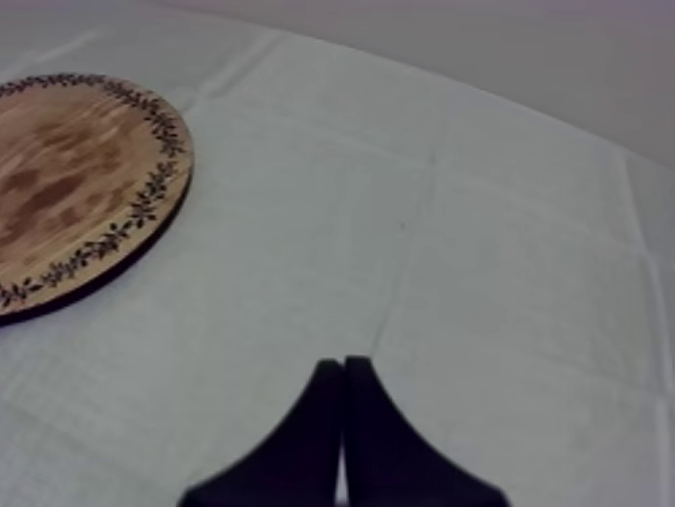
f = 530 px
- Report the depth value at the spot at [104, 80]. Answer in centimeters. Just the number.
= 45
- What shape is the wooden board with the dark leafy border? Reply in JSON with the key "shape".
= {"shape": "round"}
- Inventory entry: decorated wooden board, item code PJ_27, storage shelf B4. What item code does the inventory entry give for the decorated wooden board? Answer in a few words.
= Item code PJ_27
- Is the grey-white cloth at [543, 270] at a shallower depth than the spot at [654, 437]? Answer yes or no.
= No.
- Where along the depth axis is the spot at [59, 420], counting from the camera, in centimeters? Just the number.
= 24
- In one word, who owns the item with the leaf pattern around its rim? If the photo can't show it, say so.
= Unknown
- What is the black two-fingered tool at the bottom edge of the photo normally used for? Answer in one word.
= Gripping
